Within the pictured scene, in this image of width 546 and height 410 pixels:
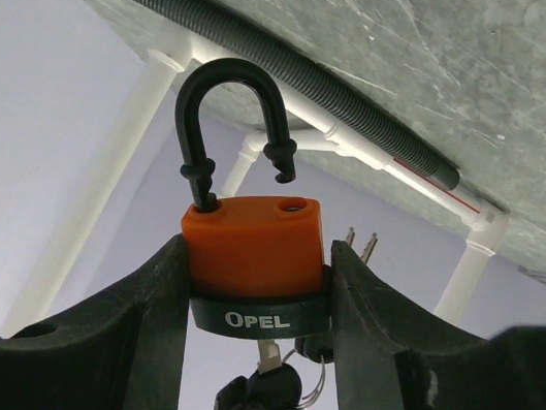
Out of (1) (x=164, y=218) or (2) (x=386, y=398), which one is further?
(1) (x=164, y=218)

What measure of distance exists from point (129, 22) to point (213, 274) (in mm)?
457

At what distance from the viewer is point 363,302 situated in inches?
3.49

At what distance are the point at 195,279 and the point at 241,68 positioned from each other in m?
0.065

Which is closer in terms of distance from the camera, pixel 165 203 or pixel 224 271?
pixel 224 271

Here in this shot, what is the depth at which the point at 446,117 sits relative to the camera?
32.6 centimetres

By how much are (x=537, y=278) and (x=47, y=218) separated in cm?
82.0

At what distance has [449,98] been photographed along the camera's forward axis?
0.293 meters

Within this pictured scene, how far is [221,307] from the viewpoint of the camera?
14.0cm

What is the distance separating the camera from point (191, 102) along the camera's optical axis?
4.90 inches

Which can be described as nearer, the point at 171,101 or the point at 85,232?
the point at 85,232

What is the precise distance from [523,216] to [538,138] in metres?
0.221

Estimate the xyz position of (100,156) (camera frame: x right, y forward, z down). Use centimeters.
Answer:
(-13.8, 36.0, -3.9)

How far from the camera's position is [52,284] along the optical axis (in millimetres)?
362

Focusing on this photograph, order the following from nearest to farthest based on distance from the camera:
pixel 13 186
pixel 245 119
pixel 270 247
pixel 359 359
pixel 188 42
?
pixel 359 359, pixel 270 247, pixel 188 42, pixel 13 186, pixel 245 119

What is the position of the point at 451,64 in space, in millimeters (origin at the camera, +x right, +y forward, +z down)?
(102, 250, -80)

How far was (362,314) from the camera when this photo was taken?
0.083 meters

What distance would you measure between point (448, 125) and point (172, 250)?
277 mm

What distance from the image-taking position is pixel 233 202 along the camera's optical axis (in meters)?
0.144

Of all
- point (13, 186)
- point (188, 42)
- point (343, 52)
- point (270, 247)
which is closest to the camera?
point (270, 247)

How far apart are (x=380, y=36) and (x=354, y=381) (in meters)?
0.223

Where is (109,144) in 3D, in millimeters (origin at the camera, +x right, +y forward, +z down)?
(-131, 360, -49)

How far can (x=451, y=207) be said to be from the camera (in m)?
0.469
